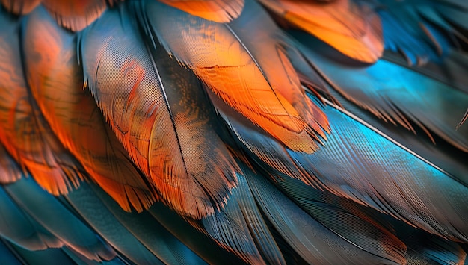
[request] Hey, how wide's the feather located at x=158, y=116? In millimeters, please. No need to be exact. Spell it out.
[reply] seventeen millimetres
